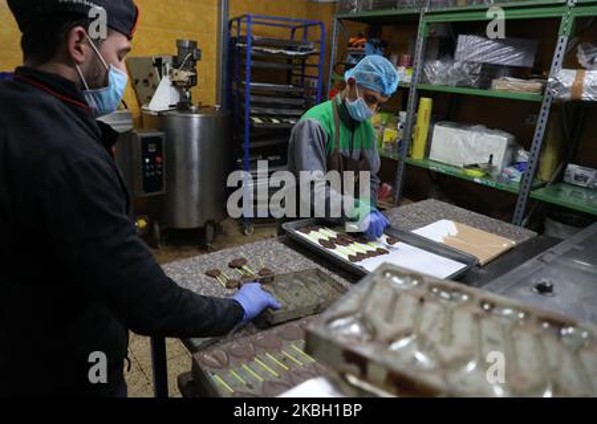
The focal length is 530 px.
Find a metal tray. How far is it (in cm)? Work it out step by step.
Location: (390, 233)
Edge pixels: (288, 236), (478, 260)
Size in the image = sqrt((478 - 288)^2 + (260 - 236)^2) = 192 px
True size ≈ 54.1 cm
Distance = focal length * true size / size in the image = 530 * 54.1 / 192 = 149.3 cm
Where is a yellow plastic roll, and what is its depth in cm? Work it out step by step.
Location: (422, 129)
Edge pixels: (417, 159), (427, 98)
Size in the image = sqrt((427 - 417)^2 + (159 - 98)^2) = 62 px
True size ≈ 31.6 cm
Distance = focal length * true size / size in the image = 530 * 31.6 / 62 = 270.1 cm
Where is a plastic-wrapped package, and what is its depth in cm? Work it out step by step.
Location: (472, 146)
Edge pixels: (431, 142), (515, 150)
Size in the image = sqrt((515 - 431)^2 + (150 - 142)^2) = 84 px
True size ≈ 39.1 cm
Distance = focal length * true size / size in the image = 530 * 39.1 / 84 = 246.7 cm
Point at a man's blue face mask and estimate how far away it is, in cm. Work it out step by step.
Location: (108, 93)
Edge pixels: (88, 37), (105, 114)
Size in the image = sqrt((105 - 88)^2 + (114 - 37)^2) = 79 px
True size ≈ 16.8 cm
Distance = focal length * true size / size in the image = 530 * 16.8 / 79 = 112.7 cm
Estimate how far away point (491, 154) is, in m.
2.385
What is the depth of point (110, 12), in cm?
102.4
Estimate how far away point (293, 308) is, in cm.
115.3
